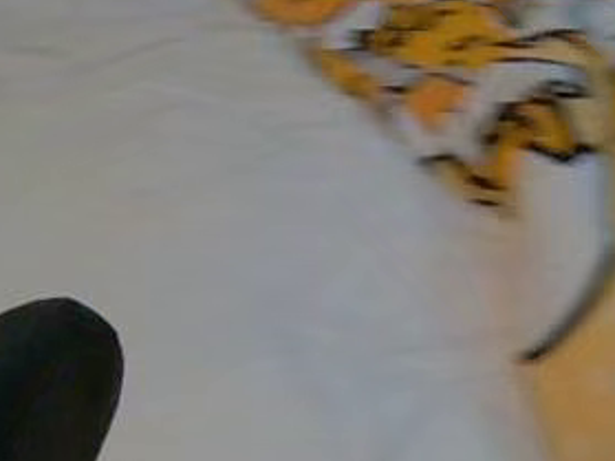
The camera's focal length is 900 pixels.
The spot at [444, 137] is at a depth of 0.554 m.
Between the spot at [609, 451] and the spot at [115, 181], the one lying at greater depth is the spot at [115, 181].
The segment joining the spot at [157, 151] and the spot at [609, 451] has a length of 0.386 m.
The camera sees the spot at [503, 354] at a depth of 0.397 m.
